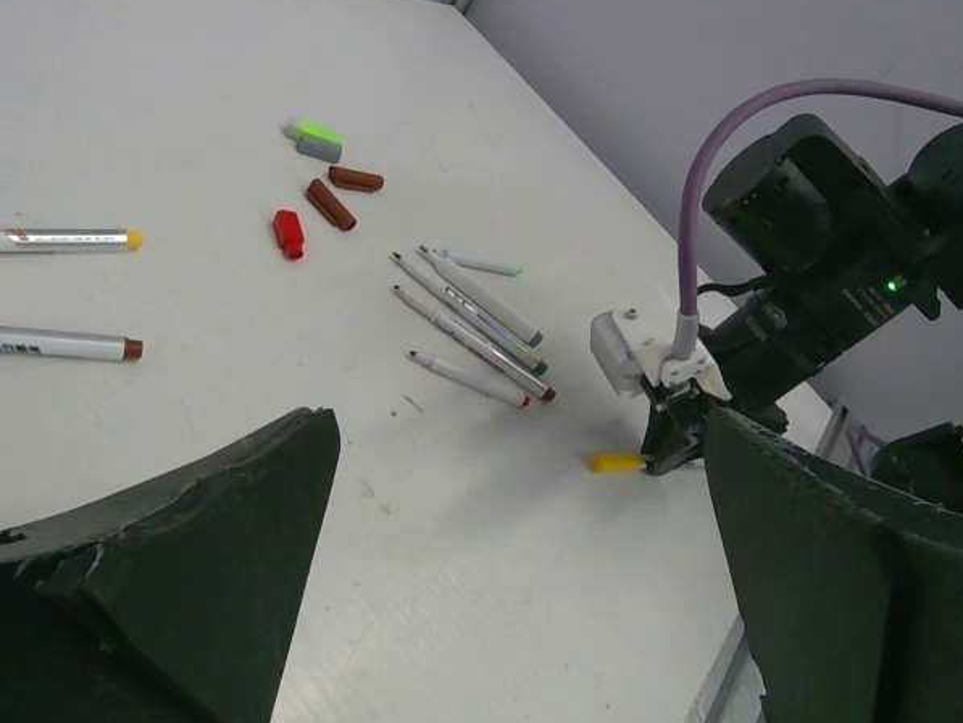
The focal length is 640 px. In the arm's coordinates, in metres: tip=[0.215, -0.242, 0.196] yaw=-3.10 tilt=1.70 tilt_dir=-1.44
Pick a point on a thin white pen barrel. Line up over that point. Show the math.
Thin white pen barrel: pixel (16, 341)
Going straight down, the gripper lands at: (278, 671)
Error right in the image ≈ -0.147 m
Error up in the image ≈ 0.095 m
Image right, in the arm's axes = (cos(yaw), sin(yaw)) = (cos(-3.10), sin(-3.10)) = (-0.999, -0.042)
Image up, in the arm's axes = (-sin(yaw), cos(yaw)) = (0.042, -0.999)
Move = error right × image right + error up × image up = -0.147 × (-0.999, -0.042) + 0.095 × (0.042, -0.999) = (0.151, -0.089) m
Target = tip + move = (0.215, -0.242) + (0.151, -0.089) = (0.366, -0.331) m
Distance to move = √(0.151² + (-0.089)²) = 0.175 m
Lined up already (within 0.02 m)? 0.175 ≥ 0.02, so no
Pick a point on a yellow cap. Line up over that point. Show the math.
Yellow cap: pixel (607, 462)
Going straight down, the gripper lands at: (278, 671)
Error right in the image ≈ 0.171 m
Error up in the image ≈ 0.170 m
Image right, in the arm's axes = (cos(yaw), sin(yaw)) = (cos(-3.10), sin(-3.10)) = (-0.999, -0.042)
Image up, in the arm's axes = (-sin(yaw), cos(yaw)) = (0.042, -0.999)
Move = error right × image right + error up × image up = 0.171 × (-0.999, -0.042) + 0.170 × (0.042, -0.999) = (-0.164, -0.177) m
Target = tip + move = (0.215, -0.242) + (-0.164, -0.177) = (0.051, -0.419) m
Distance to move = √((-0.164)² + (-0.177)²) = 0.241 m
Lined up already (within 0.02 m)? 0.241 ≥ 0.02, so no
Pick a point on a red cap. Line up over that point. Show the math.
Red cap: pixel (287, 231)
Going straight down, the gripper lands at: (278, 671)
Error right in the image ≈ -0.073 m
Error up in the image ≈ 0.235 m
Image right, in the arm's axes = (cos(yaw), sin(yaw)) = (cos(-3.10), sin(-3.10)) = (-0.999, -0.042)
Image up, in the arm's axes = (-sin(yaw), cos(yaw)) = (0.042, -0.999)
Move = error right × image right + error up × image up = -0.073 × (-0.999, -0.042) + 0.235 × (0.042, -0.999) = (0.083, -0.232) m
Target = tip + move = (0.215, -0.242) + (0.083, -0.232) = (0.298, -0.474) m
Distance to move = √(0.083² + (-0.232)²) = 0.246 m
Lined up already (within 0.02 m)? 0.246 ≥ 0.02, so no
